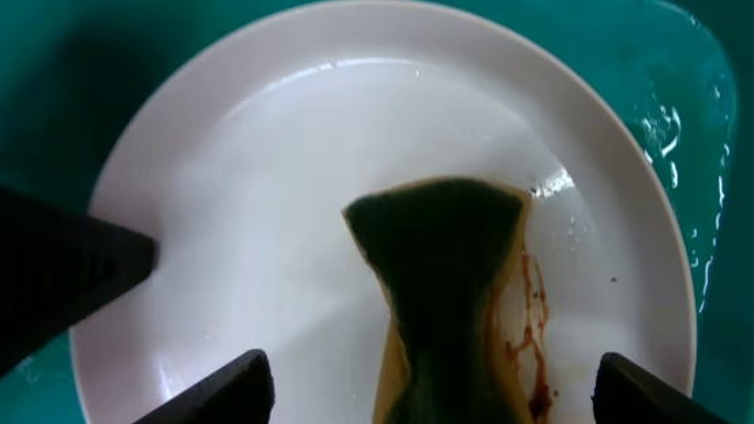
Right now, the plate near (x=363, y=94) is nine centimetres from the gripper tips.
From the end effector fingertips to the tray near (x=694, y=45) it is twelve centimetres.
